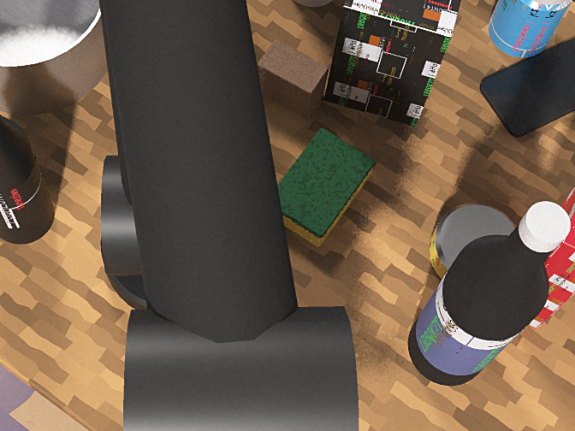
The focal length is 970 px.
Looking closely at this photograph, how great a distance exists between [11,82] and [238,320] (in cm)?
52.3

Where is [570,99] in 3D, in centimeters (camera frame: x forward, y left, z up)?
(102.3, -30.0, 12.3)

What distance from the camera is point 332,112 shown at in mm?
1006

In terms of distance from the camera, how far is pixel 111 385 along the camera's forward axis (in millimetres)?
877

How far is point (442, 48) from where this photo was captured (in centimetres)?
87.2

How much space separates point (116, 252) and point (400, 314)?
0.283 metres

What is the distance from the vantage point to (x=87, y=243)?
3.049 feet

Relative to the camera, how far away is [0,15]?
101.8 centimetres

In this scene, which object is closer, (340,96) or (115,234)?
(115,234)

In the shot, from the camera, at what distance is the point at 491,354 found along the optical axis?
0.804 meters

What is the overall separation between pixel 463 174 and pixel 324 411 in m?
0.559

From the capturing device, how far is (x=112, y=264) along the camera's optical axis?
814 mm

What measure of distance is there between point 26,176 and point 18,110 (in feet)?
0.566

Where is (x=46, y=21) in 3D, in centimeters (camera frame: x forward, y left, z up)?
(101.9, 25.2, 20.3)

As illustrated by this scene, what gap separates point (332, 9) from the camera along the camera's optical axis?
1.057 meters

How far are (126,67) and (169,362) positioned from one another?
0.160 meters

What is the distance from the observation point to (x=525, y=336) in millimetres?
923

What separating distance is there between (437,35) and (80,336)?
423mm

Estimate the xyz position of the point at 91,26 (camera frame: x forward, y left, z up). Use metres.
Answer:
(0.914, 0.183, 0.177)
